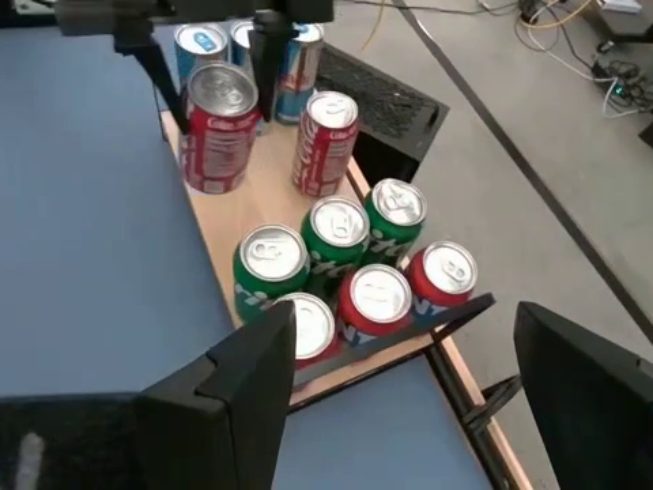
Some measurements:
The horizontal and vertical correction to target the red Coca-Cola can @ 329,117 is 2.1 inches to the left and 0.8 inches up.
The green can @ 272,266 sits 10.7 inches from the gripper's fingertips.
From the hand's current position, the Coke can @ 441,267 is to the right.
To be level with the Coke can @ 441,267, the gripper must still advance 11.1 inches.
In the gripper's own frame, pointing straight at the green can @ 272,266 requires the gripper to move down.
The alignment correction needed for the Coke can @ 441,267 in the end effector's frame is 2.2 inches to the right and 4.2 inches down.
